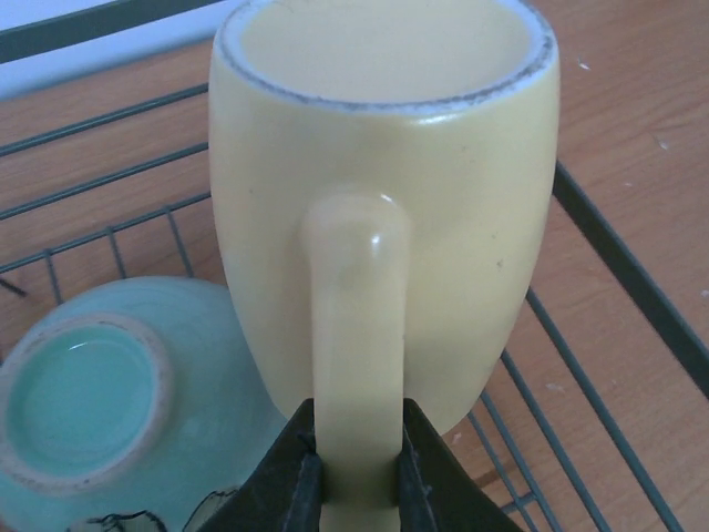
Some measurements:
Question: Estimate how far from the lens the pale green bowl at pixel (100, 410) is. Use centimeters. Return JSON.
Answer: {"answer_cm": 13.4}

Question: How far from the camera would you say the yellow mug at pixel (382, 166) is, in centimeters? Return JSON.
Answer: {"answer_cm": 6.0}

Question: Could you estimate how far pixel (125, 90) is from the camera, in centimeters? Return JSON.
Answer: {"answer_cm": 28.7}

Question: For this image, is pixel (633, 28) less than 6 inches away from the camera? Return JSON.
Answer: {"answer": false}

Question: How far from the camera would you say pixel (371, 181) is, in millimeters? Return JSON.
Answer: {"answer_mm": 61}

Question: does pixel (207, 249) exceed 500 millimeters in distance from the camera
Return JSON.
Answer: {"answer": false}

